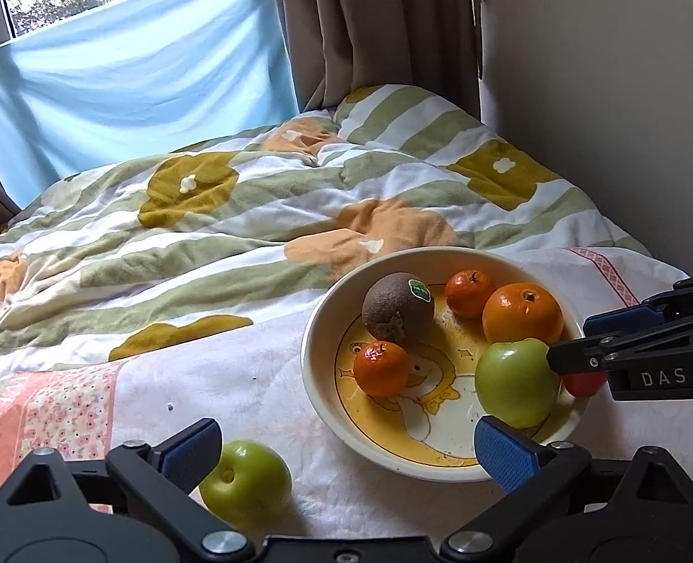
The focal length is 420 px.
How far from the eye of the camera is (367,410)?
0.868ft

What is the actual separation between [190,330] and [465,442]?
0.474 meters

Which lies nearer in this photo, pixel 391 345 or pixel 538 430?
pixel 538 430

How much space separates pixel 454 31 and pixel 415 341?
4.104ft

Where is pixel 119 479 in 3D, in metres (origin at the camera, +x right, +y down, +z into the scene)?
(-0.052, 0.044, 0.077)

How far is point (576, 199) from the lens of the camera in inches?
25.97

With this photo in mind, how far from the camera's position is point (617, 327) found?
0.200 meters

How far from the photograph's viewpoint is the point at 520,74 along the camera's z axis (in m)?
1.050

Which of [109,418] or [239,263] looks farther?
[239,263]

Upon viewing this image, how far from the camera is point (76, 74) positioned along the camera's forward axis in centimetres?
107.0

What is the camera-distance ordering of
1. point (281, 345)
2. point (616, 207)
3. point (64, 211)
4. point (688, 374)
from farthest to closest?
point (64, 211) > point (616, 207) > point (281, 345) > point (688, 374)

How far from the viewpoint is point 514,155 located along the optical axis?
848 mm

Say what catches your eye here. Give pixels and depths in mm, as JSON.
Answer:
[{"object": "green apple", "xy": [517, 384], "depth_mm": 217}, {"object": "red tomato", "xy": [584, 384], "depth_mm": 208}, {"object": "wall", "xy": [634, 80], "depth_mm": 664}, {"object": "cream bowl", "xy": [318, 365], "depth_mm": 273}]

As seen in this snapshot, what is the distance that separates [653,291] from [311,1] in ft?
3.599

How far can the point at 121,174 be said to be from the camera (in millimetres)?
967

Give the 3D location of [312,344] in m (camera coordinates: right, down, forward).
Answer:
(-0.023, 0.042, 0.279)

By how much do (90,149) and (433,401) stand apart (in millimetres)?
1484

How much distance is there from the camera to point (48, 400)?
0.300m
